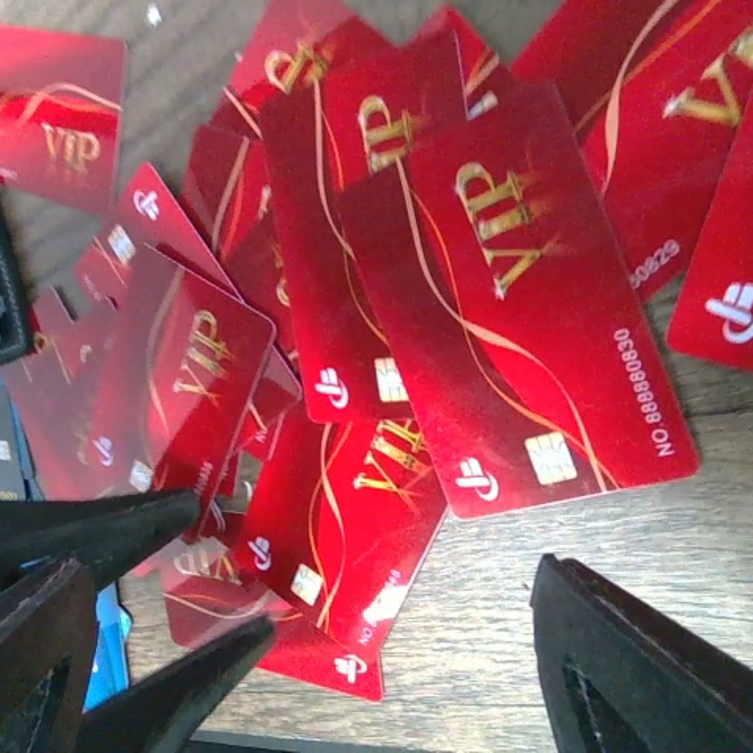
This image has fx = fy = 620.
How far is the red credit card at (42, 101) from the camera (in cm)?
20.3
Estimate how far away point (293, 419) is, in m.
0.172
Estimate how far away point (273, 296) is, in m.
0.168
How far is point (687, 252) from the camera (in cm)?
11.6
